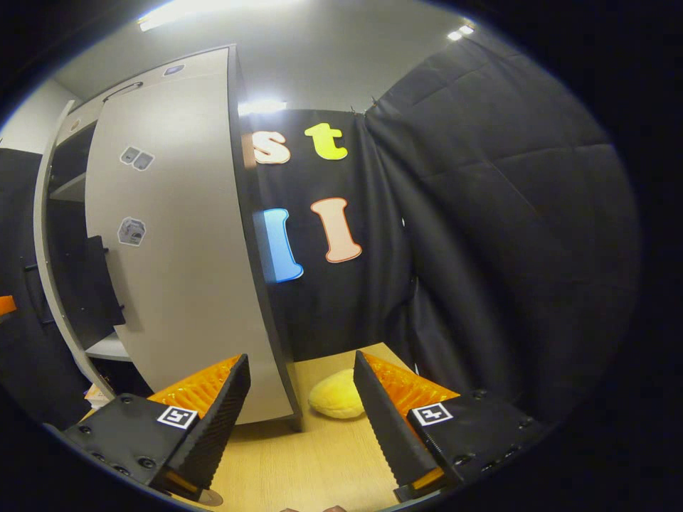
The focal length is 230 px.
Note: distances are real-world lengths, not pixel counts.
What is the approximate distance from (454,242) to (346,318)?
58.7cm

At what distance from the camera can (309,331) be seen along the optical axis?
89.6 cm

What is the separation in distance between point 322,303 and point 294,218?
42.0cm

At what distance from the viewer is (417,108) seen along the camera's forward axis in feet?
2.466

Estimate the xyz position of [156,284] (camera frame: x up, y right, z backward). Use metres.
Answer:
(-0.044, -0.250, -0.232)

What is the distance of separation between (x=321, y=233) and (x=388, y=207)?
0.380m

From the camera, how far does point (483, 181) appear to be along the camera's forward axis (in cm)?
59.2

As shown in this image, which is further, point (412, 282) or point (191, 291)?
point (412, 282)

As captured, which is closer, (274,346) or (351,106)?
(274,346)

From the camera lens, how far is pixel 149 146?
204 millimetres

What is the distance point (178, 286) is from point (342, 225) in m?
0.832

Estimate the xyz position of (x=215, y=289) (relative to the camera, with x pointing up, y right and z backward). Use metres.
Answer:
(-0.053, -0.173, -0.277)

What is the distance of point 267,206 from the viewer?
0.848 meters

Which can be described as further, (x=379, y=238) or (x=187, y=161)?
(x=379, y=238)

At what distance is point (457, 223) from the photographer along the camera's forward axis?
29.51 inches

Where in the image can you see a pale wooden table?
(305, 461)

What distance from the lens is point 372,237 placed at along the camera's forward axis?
1.066m

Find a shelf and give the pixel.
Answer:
[109,347]

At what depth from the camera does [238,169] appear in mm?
280
